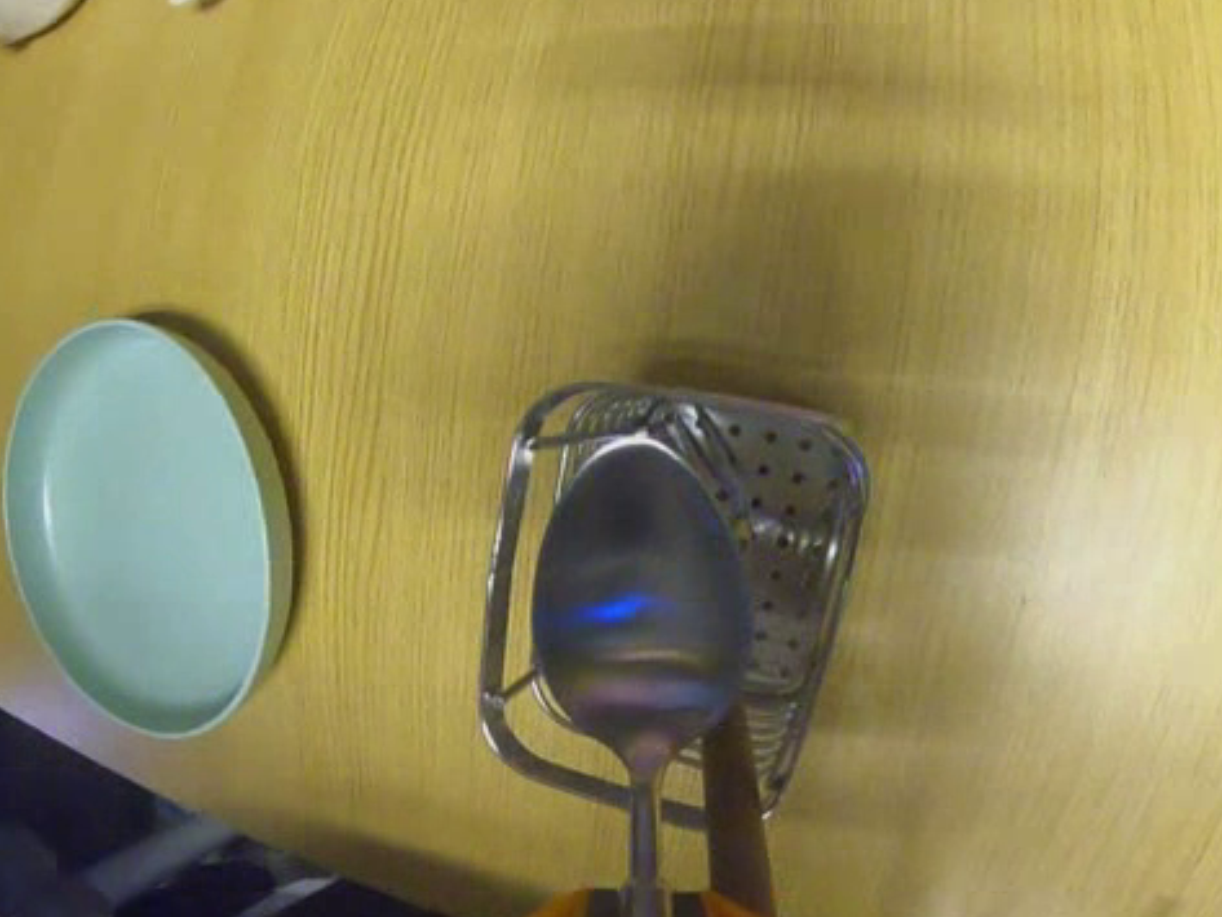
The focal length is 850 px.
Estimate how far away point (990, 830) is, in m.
0.264
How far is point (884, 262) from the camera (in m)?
0.237
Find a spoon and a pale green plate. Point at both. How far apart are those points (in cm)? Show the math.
Spoon: at (642, 587), depth ~ 14.3 cm
Pale green plate: at (148, 504), depth ~ 34.1 cm
Gap across the image ~ 23.5 cm
Depth gap = 34.1 - 14.3 = 19.8 cm
Distance = sqrt(gap across the image**2 + depth gap**2) = sqrt(23.5**2 + 19.8**2) = 30.7 cm
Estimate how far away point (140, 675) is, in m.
0.370
